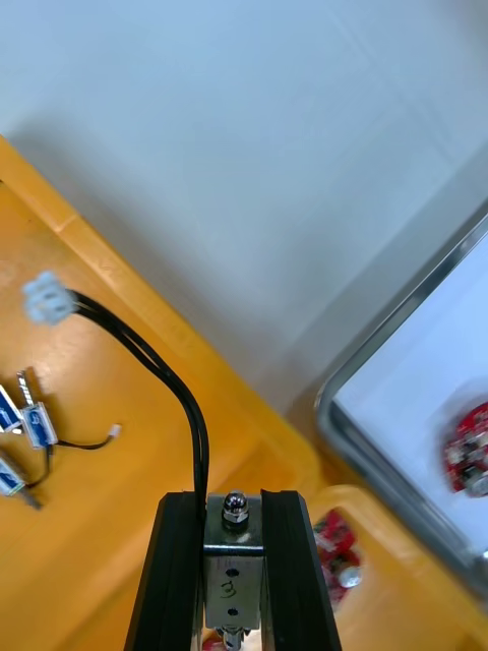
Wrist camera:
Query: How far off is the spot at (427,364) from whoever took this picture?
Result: 0.320 m
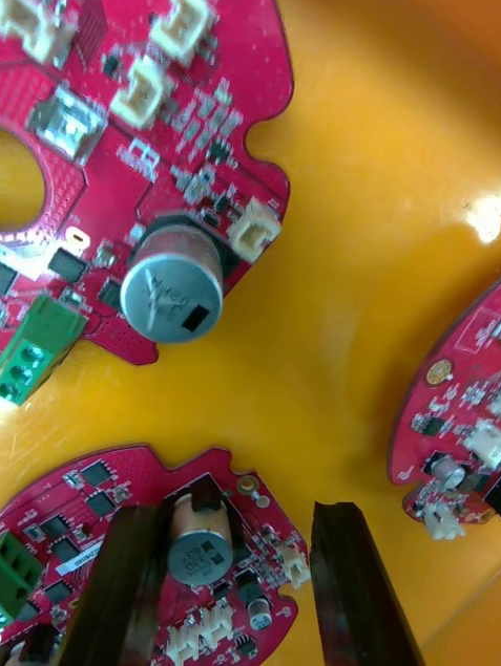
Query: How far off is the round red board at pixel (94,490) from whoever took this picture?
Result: 0.108 m
